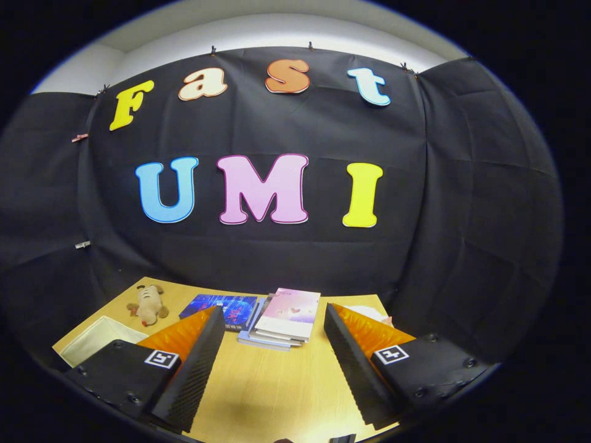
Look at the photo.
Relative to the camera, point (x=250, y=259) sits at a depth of 83.7 centimeters.
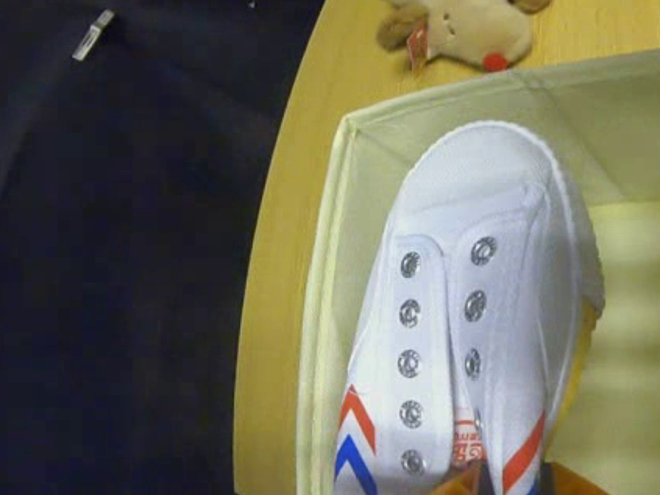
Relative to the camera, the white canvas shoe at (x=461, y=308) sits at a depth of 14.8 centimeters.
